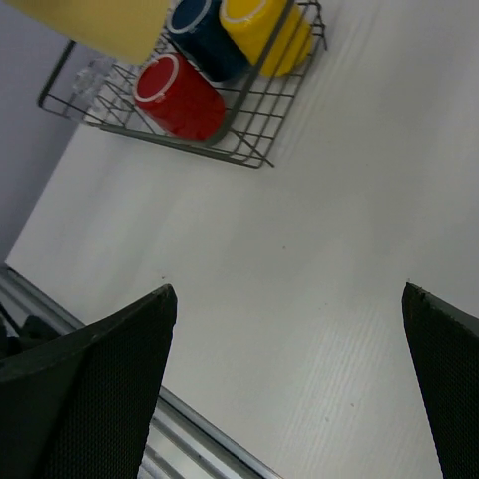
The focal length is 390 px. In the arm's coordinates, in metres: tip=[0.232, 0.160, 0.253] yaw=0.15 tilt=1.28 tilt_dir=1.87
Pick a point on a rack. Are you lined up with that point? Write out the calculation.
Rack: pixel (257, 100)
Where the gripper would land if lowered vertically: (409, 352)
Error right in the image ~ -0.160 m
Error up in the image ~ 0.340 m
Image right, in the arm's axes = (cos(yaw), sin(yaw)) = (cos(0.15), sin(0.15)) = (0.989, 0.149)
Image up, in the arm's axes = (-sin(yaw), cos(yaw)) = (-0.149, 0.989)
Move = error right * image right + error up * image up = -0.160 * (0.989, 0.149) + 0.340 * (-0.149, 0.989) = (-0.209, 0.312) m
New position = tip + move = (0.232, 0.160) + (-0.209, 0.312) = (0.023, 0.472) m
Length of the move = sqrt((-0.209)**2 + 0.312**2) = 0.376 m
Lined up (within 0.02 m)? 0.376 >= 0.02, so no
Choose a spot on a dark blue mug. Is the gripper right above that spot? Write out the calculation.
Dark blue mug: pixel (198, 34)
Where the gripper would land if lowered vertically: (409, 352)
Error right in the image ~ -0.188 m
Error up in the image ~ 0.376 m
Image right, in the arm's axes = (cos(yaw), sin(yaw)) = (cos(0.15), sin(0.15)) = (0.989, 0.149)
Image up, in the arm's axes = (-sin(yaw), cos(yaw)) = (-0.149, 0.989)
Move = error right * image right + error up * image up = -0.188 * (0.989, 0.149) + 0.376 * (-0.149, 0.989) = (-0.242, 0.344) m
New position = tip + move = (0.232, 0.160) + (-0.242, 0.344) = (-0.010, 0.504) m
Length of the move = sqrt((-0.242)**2 + 0.344**2) = 0.421 m
Lined up (within 0.02 m)? 0.421 >= 0.02, so no
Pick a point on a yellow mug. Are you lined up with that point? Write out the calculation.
Yellow mug: pixel (248, 20)
Where the gripper would land if lowered vertically: (409, 352)
Error right in the image ~ -0.109 m
Error up in the image ~ 0.348 m
Image right, in the arm's axes = (cos(yaw), sin(yaw)) = (cos(0.15), sin(0.15)) = (0.989, 0.149)
Image up, in the arm's axes = (-sin(yaw), cos(yaw)) = (-0.149, 0.989)
Move = error right * image right + error up * image up = -0.109 * (0.989, 0.149) + 0.348 * (-0.149, 0.989) = (-0.160, 0.328) m
New position = tip + move = (0.232, 0.160) + (-0.160, 0.328) = (0.072, 0.488) m
Length of the move = sqrt((-0.160)**2 + 0.328**2) = 0.365 m
Lined up (within 0.02 m)? 0.365 >= 0.02, so no
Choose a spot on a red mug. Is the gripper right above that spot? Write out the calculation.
Red mug: pixel (171, 92)
Where the gripper would land if lowered vertically: (409, 352)
Error right in the image ~ -0.217 m
Error up in the image ~ 0.296 m
Image right, in the arm's axes = (cos(yaw), sin(yaw)) = (cos(0.15), sin(0.15)) = (0.989, 0.149)
Image up, in the arm's axes = (-sin(yaw), cos(yaw)) = (-0.149, 0.989)
Move = error right * image right + error up * image up = -0.217 * (0.989, 0.149) + 0.296 * (-0.149, 0.989) = (-0.259, 0.260) m
New position = tip + move = (0.232, 0.160) + (-0.259, 0.260) = (-0.027, 0.420) m
Length of the move = sqrt((-0.259)**2 + 0.260**2) = 0.367 m
Lined up (within 0.02 m)? 0.367 >= 0.02, so no
